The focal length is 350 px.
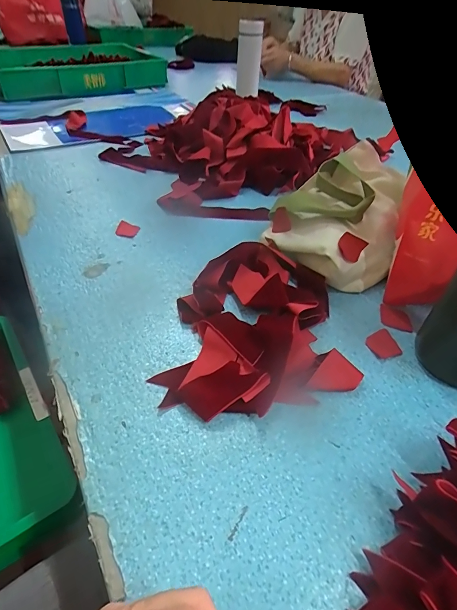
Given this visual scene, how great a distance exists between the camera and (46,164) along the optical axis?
70.0 cm

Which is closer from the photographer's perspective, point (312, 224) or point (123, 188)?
point (312, 224)

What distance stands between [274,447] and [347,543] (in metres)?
0.083

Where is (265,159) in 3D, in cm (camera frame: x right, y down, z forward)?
(6.7, -26.4, 64.0)

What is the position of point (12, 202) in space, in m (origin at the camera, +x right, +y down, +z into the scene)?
(-0.364, -0.173, 0.592)

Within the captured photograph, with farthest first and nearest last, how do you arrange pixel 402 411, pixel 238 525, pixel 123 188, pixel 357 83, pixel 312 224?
pixel 357 83 > pixel 123 188 > pixel 312 224 > pixel 402 411 > pixel 238 525

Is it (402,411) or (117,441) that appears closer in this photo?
(117,441)

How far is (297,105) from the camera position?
1052 millimetres

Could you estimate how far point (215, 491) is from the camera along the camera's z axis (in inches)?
10.68

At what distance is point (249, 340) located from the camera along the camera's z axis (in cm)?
37.0

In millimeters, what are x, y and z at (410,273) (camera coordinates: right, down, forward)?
(208, -36, 401)

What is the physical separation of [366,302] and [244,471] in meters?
0.264

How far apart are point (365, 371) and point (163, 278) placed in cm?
26.7

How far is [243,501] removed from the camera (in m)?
0.268

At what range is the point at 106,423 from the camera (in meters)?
0.307

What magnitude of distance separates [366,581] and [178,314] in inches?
11.41

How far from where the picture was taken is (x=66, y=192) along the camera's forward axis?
0.623m

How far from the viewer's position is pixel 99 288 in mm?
440

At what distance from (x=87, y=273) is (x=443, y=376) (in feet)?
1.418

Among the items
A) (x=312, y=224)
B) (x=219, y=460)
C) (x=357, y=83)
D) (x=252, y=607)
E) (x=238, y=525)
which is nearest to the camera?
(x=252, y=607)

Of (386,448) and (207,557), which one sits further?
(386,448)

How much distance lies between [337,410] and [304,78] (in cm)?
148.0

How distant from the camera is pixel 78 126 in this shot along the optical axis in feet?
2.813
